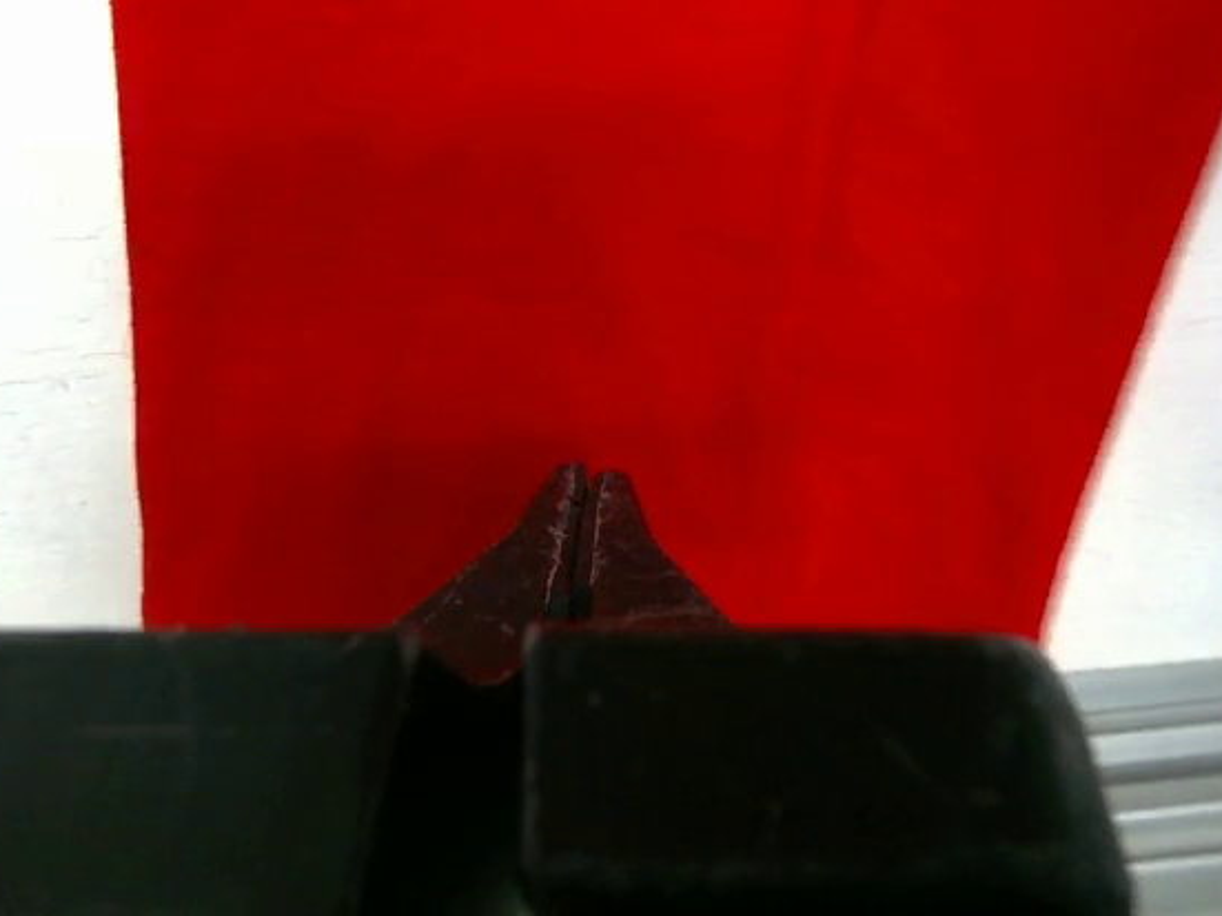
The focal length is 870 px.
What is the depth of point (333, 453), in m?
0.168
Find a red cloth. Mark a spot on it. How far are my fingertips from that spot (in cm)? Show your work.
Where the fingertips would meet: at (592, 490), depth ≈ 14.9 cm
Red cloth: at (757, 182), depth ≈ 15.8 cm
Forward = object depth − fingertip depth = 15.8 − 14.9 = 0.9 cm
Right of the fingertips ≈ 3.0 cm
Down from the fingertips ≈ -5.5 cm
Distance = √(forward² + right² + down²) = √(0.9² + 3.0² + (-5.5)²) = 6.3 cm
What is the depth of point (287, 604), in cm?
17.7
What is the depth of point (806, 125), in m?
0.155
